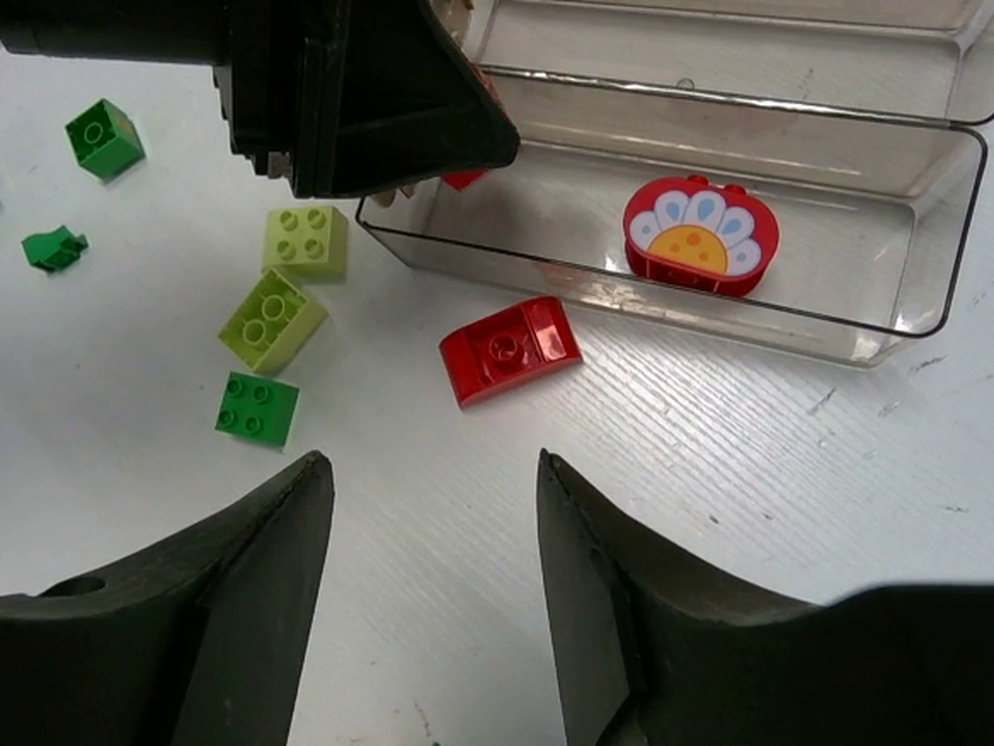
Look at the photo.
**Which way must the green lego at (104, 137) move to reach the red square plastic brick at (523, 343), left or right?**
right

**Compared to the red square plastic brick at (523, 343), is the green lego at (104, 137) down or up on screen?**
up

